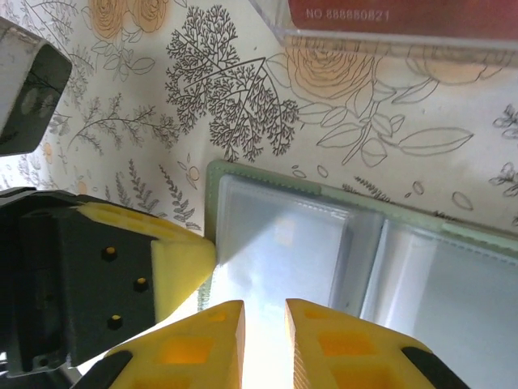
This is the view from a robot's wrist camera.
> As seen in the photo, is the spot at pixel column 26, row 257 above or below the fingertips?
Above.
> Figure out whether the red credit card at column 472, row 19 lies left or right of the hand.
Right.
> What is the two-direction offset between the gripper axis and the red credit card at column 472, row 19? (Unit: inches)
2.2 in right; 3.1 in up.
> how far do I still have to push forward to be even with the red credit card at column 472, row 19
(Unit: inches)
Around 1.1 in.
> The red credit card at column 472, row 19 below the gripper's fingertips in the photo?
No.
